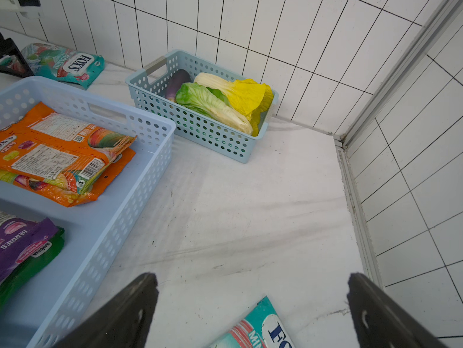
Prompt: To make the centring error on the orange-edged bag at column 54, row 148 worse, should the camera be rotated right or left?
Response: right

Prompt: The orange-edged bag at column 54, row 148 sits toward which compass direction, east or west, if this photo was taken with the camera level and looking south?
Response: east

